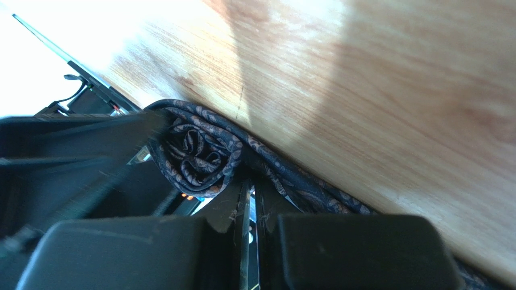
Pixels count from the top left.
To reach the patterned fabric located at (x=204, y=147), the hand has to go left.
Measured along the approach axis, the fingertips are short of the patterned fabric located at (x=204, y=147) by 0.6 cm.
